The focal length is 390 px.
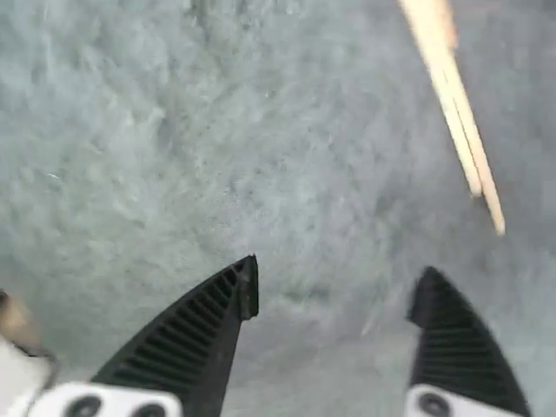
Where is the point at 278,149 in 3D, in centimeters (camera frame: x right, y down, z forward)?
(-0.4, -3.0, 20.2)

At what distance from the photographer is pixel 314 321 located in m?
0.246

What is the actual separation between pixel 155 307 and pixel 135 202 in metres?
0.069

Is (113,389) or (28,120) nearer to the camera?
(113,389)

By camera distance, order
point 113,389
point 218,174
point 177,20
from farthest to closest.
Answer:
point 218,174 → point 177,20 → point 113,389

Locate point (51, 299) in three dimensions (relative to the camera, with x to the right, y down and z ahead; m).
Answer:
(-0.139, 0.054, 0.233)

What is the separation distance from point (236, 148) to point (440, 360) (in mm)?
143

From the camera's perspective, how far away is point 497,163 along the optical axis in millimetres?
209

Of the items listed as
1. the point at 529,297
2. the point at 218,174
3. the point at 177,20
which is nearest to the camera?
the point at 177,20

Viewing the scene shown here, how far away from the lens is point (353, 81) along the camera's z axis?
0.622ft

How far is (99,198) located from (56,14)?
8.8 centimetres

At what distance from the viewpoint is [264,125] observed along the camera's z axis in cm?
19.6

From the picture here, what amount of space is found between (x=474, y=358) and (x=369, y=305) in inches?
6.18

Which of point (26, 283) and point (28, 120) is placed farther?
point (26, 283)

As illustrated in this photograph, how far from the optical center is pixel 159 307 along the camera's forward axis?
23.8 cm

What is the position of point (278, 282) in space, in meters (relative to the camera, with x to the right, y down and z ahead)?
(-0.005, 0.044, 0.234)

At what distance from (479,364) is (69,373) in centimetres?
26.2

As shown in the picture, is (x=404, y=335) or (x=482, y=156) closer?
(x=482, y=156)

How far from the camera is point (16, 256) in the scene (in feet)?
0.722

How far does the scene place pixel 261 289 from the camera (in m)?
0.235

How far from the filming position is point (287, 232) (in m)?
0.221

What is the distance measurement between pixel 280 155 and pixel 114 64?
0.290 feet

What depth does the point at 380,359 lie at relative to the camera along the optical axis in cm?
26.0
